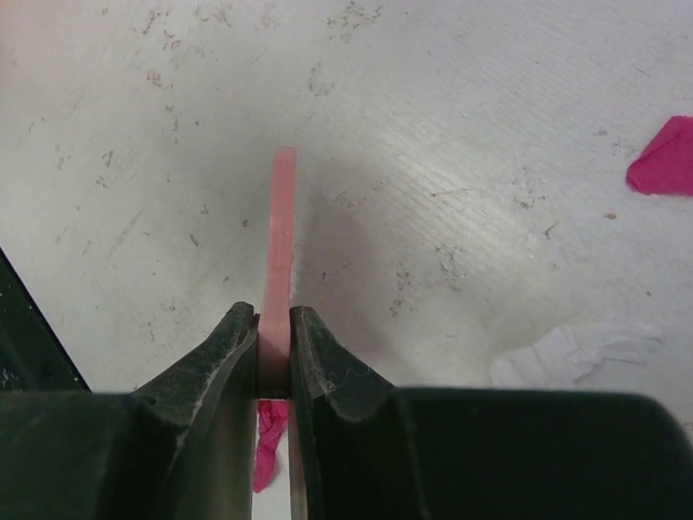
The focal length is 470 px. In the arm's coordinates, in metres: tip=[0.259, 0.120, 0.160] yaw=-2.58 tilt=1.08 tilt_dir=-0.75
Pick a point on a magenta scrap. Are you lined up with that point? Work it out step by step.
Magenta scrap: at (689, 155)
Going straight down, the gripper lands at: (271, 316)
Error right in the picture ≈ 0.154 m
Error up in the picture ≈ 0.079 m
Picture right, in the arm's axes = (cos(yaw), sin(yaw)) = (cos(-2.58), sin(-2.58)) = (-0.846, -0.533)
Picture up, in the arm's axes = (-sin(yaw), cos(yaw)) = (0.533, -0.846)
Move = error right × picture right + error up × picture up = 0.154 × (-0.846, -0.533) + 0.079 × (0.533, -0.846) = (-0.088, -0.149) m
Goal = tip + move = (0.259, 0.120) + (-0.088, -0.149) = (0.171, -0.029) m
Length of the move = √((-0.088)² + (-0.149)²) = 0.173 m
Lined up (within 0.02 m)? 0.173 ≥ 0.02, so no
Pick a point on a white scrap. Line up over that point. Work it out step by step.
White scrap: at (584, 349)
Going straight down, the gripper lands at: (271, 316)
Error right in the picture ≈ 0.101 m
Error up in the picture ≈ -0.015 m
Picture right, in the arm's axes = (cos(yaw), sin(yaw)) = (cos(-2.58), sin(-2.58)) = (-0.846, -0.533)
Picture up, in the arm's axes = (-sin(yaw), cos(yaw)) = (0.533, -0.846)
Move = error right × picture right + error up × picture up = 0.101 × (-0.846, -0.533) + (-0.015) × (0.533, -0.846) = (-0.093, -0.041) m
Goal = tip + move = (0.259, 0.120) + (-0.093, -0.041) = (0.166, 0.079) m
Length of the move = √((-0.093)² + (-0.041)²) = 0.102 m
Lined up to begin with (within 0.02 m)? 0.102 ≥ 0.02, so no
